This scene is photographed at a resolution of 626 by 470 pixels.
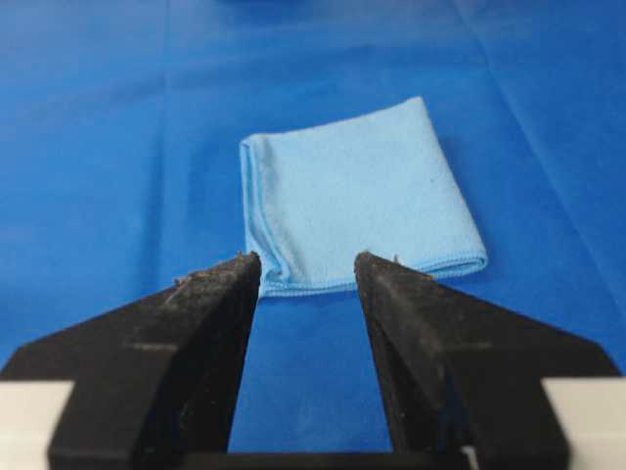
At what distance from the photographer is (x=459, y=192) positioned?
41.5cm

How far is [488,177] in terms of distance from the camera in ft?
1.48

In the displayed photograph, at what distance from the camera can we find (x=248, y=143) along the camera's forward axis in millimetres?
464

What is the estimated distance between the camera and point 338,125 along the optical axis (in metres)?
0.47

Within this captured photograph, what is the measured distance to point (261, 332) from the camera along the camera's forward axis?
372mm

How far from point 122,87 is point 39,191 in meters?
0.14

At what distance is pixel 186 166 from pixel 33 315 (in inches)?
6.13

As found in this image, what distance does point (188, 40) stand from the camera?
609 millimetres

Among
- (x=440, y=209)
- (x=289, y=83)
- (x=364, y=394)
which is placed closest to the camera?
(x=364, y=394)

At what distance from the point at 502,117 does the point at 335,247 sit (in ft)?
0.63

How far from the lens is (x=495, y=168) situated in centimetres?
45.6

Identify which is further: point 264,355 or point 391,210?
point 391,210

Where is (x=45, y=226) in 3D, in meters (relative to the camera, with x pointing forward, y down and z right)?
(0.445, -0.012, -0.185)

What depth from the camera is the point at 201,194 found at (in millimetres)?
456

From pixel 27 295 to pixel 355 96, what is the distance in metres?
0.29

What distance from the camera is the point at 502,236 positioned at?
0.41m

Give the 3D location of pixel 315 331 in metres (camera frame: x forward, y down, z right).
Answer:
(0.369, 0.051, 0.004)

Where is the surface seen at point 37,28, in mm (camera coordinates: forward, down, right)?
(647, -219, -277)

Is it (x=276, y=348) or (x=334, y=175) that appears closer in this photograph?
(x=276, y=348)

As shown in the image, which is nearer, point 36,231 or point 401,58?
point 36,231

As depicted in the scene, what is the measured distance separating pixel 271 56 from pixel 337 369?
0.34 meters

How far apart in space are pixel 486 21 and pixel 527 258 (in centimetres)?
30.0

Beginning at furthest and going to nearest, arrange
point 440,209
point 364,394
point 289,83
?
point 289,83 > point 440,209 > point 364,394
